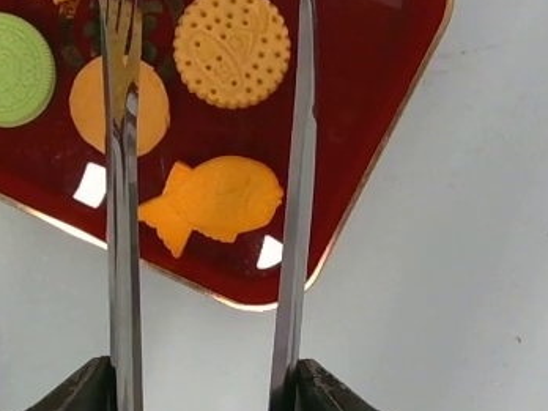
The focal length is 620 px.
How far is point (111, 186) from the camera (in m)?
0.264
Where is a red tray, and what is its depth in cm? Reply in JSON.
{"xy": [364, 137], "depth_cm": 26.6}
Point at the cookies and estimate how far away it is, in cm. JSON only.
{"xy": [232, 46], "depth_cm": 25.1}
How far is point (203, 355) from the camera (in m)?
0.295
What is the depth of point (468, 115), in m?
0.271
